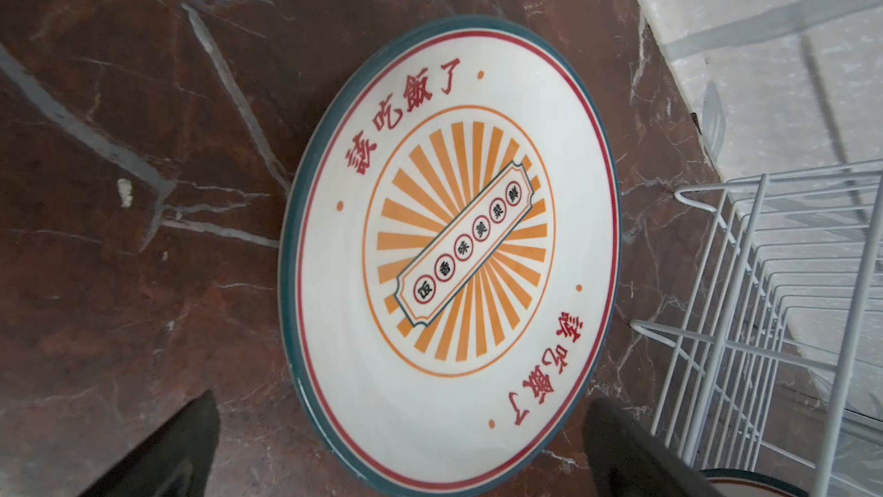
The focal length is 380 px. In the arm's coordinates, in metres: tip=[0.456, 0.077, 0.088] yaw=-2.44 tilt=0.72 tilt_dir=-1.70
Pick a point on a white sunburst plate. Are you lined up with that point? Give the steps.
White sunburst plate: at (448, 265)
Spot straight below the gripper: (327, 352)
Offset right in the image: about 0.066 m
Offset up in the image: about 0.022 m
Image right, in the arm's axes = (cos(yaw), sin(yaw)) = (cos(-2.44), sin(-2.44)) = (-0.764, -0.645)
Image up, in the arm's axes = (-sin(yaw), cos(yaw)) = (0.645, -0.764)
Move = offset right * image right + offset up * image up = 0.066 * (-0.764, -0.645) + 0.022 * (0.645, -0.764) = (-0.036, -0.059) m
Target = tip + move = (0.456, 0.077) + (-0.036, -0.059) = (0.420, 0.018) m
Distance to move = sqrt((-0.036)^2 + (-0.059)^2) = 0.069 m
Lined up (within 0.02 m)? 0.069 >= 0.02, so no
